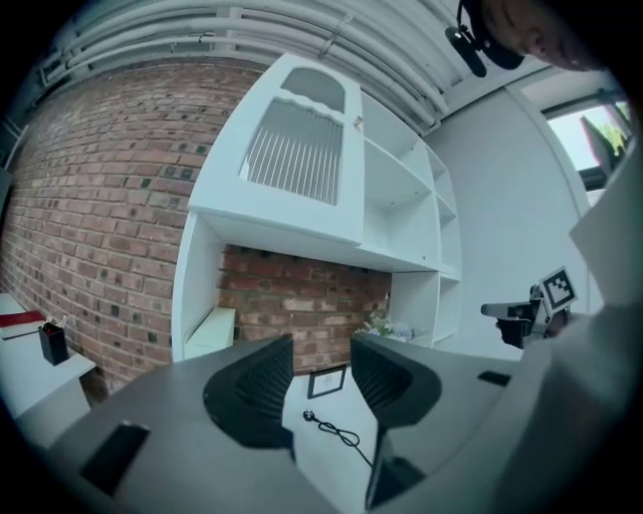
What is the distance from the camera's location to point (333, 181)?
0.288 m

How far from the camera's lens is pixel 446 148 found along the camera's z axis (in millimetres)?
949

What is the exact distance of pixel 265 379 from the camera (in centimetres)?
7.4

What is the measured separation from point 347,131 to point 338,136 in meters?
0.038

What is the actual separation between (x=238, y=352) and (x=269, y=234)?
24.1 cm

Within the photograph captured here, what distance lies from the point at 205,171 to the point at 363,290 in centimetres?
72.3

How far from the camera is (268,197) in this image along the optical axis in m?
0.226

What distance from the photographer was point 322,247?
0.353m

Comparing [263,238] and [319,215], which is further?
[263,238]

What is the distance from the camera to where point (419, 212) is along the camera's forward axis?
581mm

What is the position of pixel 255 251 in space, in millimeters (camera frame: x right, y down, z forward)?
(-238, -27, 523)

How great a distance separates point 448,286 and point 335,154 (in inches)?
32.00

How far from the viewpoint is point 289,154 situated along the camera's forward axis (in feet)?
0.844

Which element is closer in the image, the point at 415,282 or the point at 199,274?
the point at 199,274

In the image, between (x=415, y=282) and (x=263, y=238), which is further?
(x=415, y=282)

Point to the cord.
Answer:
(337, 433)

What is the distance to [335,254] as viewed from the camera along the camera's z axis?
0.423 m

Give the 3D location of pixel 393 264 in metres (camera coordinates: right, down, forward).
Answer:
(0.238, 0.019, 0.475)
